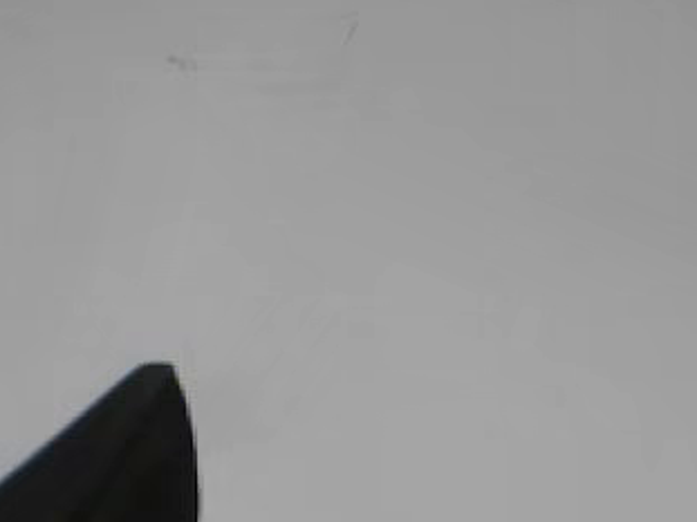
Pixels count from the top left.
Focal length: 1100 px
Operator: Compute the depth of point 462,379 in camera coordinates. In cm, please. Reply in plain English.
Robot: Roughly 35.4 cm.
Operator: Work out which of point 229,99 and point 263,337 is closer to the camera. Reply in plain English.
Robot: I'd say point 263,337.
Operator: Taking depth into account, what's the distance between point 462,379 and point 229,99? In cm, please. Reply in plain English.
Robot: roughly 15.3 cm
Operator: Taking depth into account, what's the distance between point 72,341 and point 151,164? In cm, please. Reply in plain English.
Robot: 7.7 cm or so.
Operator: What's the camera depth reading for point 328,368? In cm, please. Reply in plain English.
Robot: 36.1 cm, roughly.
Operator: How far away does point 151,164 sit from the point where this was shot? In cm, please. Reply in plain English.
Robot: Its depth is about 41.8 cm.
